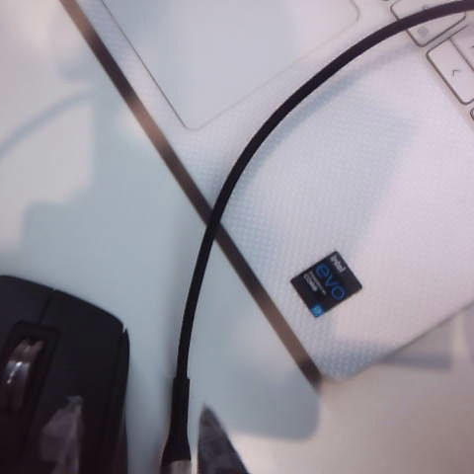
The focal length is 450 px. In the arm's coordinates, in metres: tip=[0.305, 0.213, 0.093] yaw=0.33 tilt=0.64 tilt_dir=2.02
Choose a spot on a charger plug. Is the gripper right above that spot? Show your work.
Charger plug: at (177, 448)
Going straight down, the gripper lands at: (168, 363)
Offset right in the image: about 0.005 m
Offset up in the image: about -0.024 m
Image right, in the arm's axes = (cos(yaw), sin(yaw)) = (cos(0.33), sin(0.33)) = (0.946, 0.324)
Image up, in the arm's axes = (-sin(yaw), cos(yaw)) = (-0.324, 0.946)
Move = offset right * image right + offset up * image up = 0.005 * (0.946, 0.324) + (-0.024) * (-0.324, 0.946) = (0.013, -0.021) m
Target = tip + move = (0.305, 0.213) + (0.013, -0.021) = (0.318, 0.192) m
Distance to move = sqrt(0.013^2 + (-0.021)^2) = 0.025 m
Lined up (within 0.02 m)? 0.025 >= 0.02, so no
